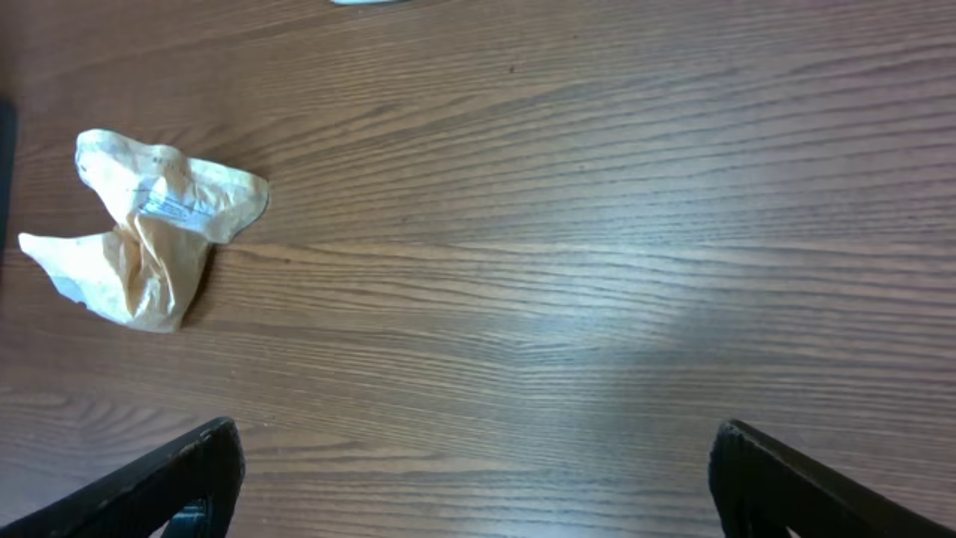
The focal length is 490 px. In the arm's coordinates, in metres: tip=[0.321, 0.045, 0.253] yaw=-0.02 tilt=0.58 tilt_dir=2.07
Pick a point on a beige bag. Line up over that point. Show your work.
Beige bag: pixel (181, 202)
Where the gripper would land: (589, 341)
Error right in the image ≈ -0.343 m
Error up in the image ≈ 0.111 m
Image right, in the arm's axes = (cos(yaw), sin(yaw)) = (cos(-0.02), sin(-0.02)) = (1.000, -0.020)
Image up, in the arm's axes = (-sin(yaw), cos(yaw)) = (0.020, 1.000)
Move = error right * image right + error up * image up = -0.343 * (1.000, -0.020) + 0.111 * (0.020, 1.000) = (-0.341, 0.118) m
Target = tip + move = (0.321, 0.045) + (-0.341, 0.118) = (-0.020, 0.163) m
Distance to move = sqrt((-0.341)^2 + 0.118^2) = 0.361 m
Already lined up (within 0.02 m)? 0.361 >= 0.02, so no
